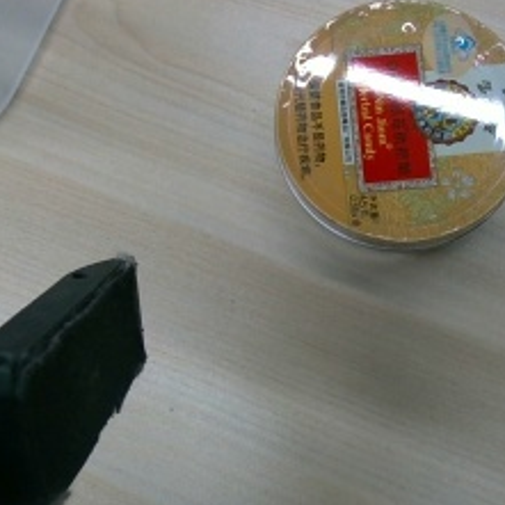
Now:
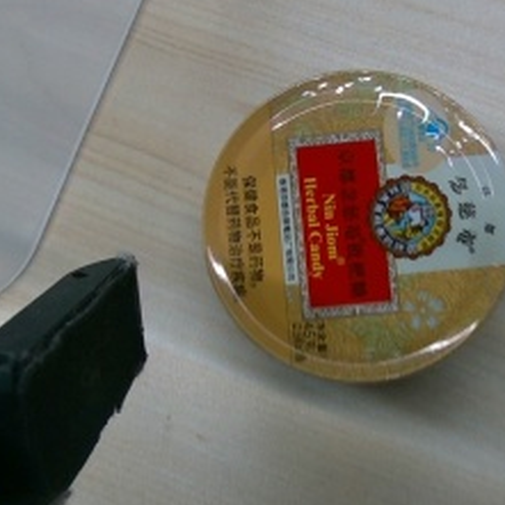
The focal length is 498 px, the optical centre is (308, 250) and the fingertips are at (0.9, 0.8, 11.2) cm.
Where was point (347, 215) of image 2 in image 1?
[394, 111]
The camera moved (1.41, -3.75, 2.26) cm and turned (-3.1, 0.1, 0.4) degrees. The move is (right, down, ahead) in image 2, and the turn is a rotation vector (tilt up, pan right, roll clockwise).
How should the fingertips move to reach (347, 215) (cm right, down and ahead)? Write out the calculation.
Same point in image 1: (394, 111)
Lens distortion: small
Corrected for the turn = (394, 111) rotated by (3.1, -0.1, -0.4) degrees = (393, 81)
Shift in y = 81 - 215 = -134 px
Pixels from centre = 81 - 250 = -169 px
Depth = (focal length · move down - pixels from centre · move ahead) / shift = (498 · (-3.75) - (-169) · 2.26) / (-134) = (-1867.5 - (-381.94)) / (-134) = -1485.56 / (-134) = 11.1 cm
Right of the camera = (x - centre x) · depth / focal length = (347 - 308) · 11.1 / 498 = 0.9 cm
Down from the camera = (y - centre y) · depth / focal length = (215 - 250) · 11.1 / 498 = -0.8 cm
From the fingertips = (right, down, depth) - fingertips = (0.9, -0.8, 11.1) - (0.9, 0.8, 11.2) = (0.0, -1.6, -0.1) cm
Between the fingers? maybe
